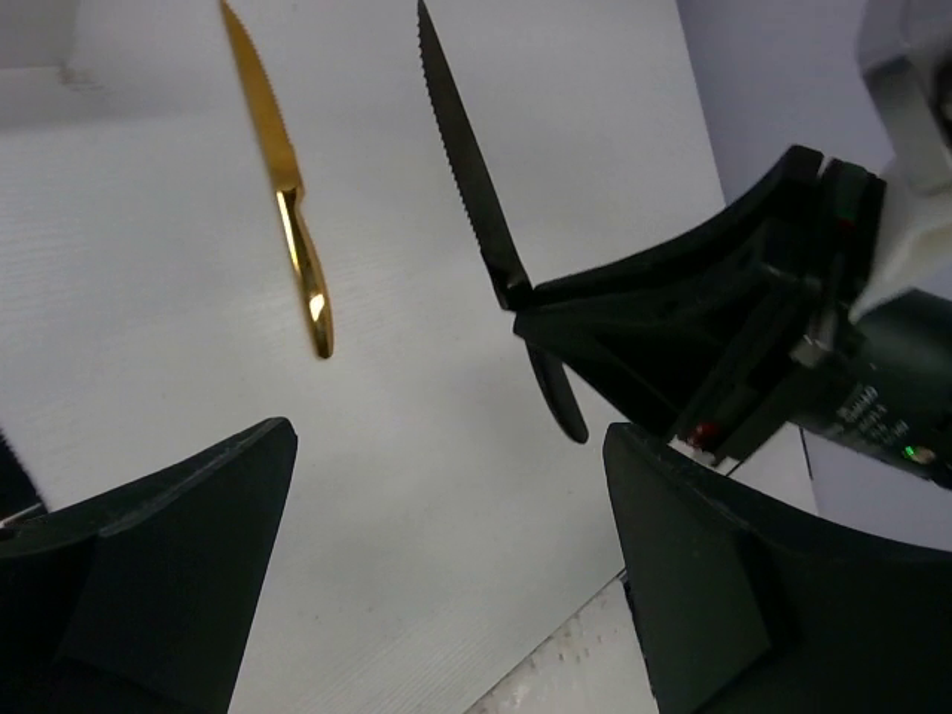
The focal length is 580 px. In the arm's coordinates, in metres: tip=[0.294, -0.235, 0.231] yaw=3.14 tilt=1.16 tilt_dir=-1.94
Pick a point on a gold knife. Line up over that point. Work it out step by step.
Gold knife: pixel (262, 104)
Going straight down, the gripper lands at: (213, 441)
Gap right in the image ≈ 0.012 m
Gap up in the image ≈ 0.196 m
Image right, in the arm's axes = (cos(yaw), sin(yaw)) = (cos(3.14), sin(3.14)) = (-1.000, 0.002)
Image up, in the arm's axes = (-sin(yaw), cos(yaw)) = (-0.002, -1.000)
Move = gap right × image right + gap up × image up = 0.012 × (-1.000, 0.002) + 0.196 × (-0.002, -1.000) = (-0.012, -0.196) m
New position = tip + move = (0.294, -0.235) + (-0.012, -0.196) = (0.282, -0.431) m
Length of the move = √((-0.012)² + (-0.196)²) = 0.196 m
Lined up already (within 0.02 m)? 0.196 ≥ 0.02, so no
